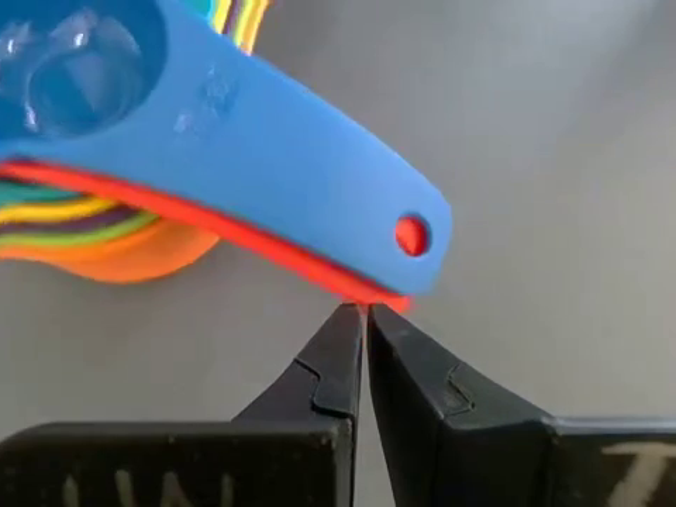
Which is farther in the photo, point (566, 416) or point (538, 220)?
point (538, 220)

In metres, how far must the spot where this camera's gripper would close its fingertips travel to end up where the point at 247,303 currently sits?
0.062

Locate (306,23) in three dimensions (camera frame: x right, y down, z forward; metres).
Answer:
(-0.013, -0.097, 0.193)

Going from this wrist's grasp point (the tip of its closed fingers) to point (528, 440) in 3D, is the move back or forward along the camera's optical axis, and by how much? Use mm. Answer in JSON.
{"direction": "back", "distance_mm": 68}

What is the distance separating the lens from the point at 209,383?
5.83 inches

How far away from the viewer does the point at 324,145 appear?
0.102 meters

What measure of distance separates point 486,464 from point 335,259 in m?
0.061

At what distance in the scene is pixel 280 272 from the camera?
161 millimetres

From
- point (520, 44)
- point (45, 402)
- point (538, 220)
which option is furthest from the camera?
point (520, 44)

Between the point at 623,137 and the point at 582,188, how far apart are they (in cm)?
3.2

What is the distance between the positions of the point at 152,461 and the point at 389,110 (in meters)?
0.170

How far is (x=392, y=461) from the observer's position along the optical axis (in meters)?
0.086

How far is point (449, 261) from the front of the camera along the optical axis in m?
0.168

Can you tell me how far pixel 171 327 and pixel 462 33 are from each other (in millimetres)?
168

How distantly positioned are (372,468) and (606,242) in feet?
0.392

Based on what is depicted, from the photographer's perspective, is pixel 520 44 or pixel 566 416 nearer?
pixel 566 416

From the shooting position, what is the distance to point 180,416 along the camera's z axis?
14.5 centimetres

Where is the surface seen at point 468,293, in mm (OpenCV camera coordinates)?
(46, 14, 165)

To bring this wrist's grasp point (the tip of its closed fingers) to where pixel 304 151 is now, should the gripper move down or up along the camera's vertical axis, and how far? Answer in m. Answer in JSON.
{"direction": "up", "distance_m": 0.041}

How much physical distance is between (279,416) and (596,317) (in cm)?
14.7

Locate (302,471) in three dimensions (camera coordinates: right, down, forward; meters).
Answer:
(-0.003, 0.017, 0.036)

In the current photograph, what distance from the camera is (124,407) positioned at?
0.472 ft

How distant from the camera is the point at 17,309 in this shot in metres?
0.149

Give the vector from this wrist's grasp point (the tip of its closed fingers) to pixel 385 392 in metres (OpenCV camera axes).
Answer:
(0.001, 0.007, -0.022)

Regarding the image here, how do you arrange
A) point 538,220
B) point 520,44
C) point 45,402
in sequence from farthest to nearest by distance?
point 520,44
point 538,220
point 45,402

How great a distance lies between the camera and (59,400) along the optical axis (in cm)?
14.3

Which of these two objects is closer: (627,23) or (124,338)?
(124,338)
